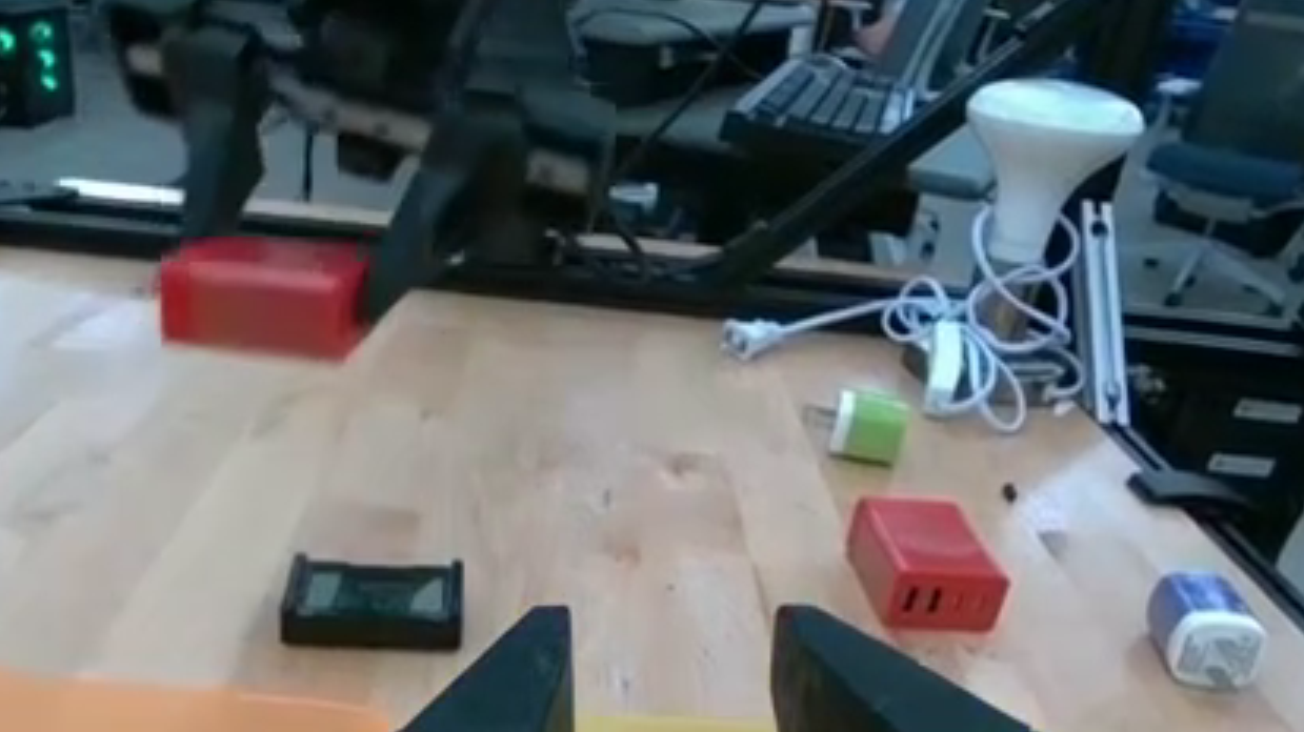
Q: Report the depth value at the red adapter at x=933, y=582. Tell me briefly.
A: The red adapter at x=933, y=582 has a depth from the camera of 38.9 cm.
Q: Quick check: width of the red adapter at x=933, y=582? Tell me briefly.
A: A gripper closing on the red adapter at x=933, y=582 needs an opening of about 5.4 cm.
